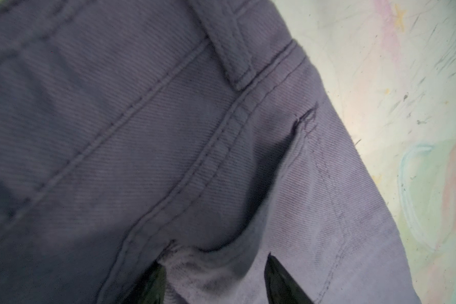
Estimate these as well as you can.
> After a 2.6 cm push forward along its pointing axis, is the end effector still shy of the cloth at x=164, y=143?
Nope
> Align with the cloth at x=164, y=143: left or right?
Left, no doubt.
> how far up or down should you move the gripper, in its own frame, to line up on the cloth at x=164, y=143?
Go 5.8 cm up.
